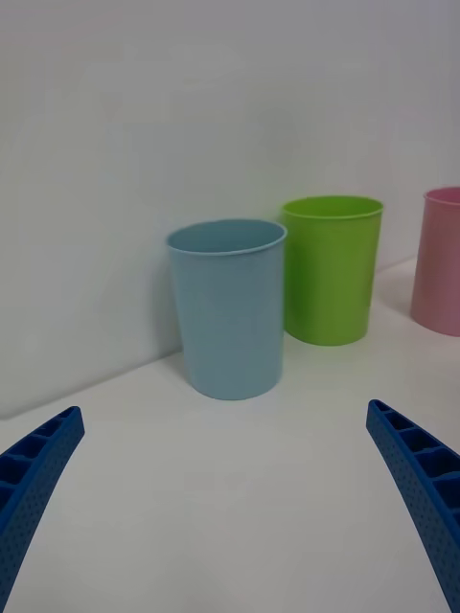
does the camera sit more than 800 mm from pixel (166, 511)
No

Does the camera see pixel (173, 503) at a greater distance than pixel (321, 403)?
No

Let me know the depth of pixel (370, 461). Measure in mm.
427

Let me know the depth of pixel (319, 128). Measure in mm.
656

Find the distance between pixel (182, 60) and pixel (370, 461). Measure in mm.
561

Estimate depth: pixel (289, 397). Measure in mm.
538

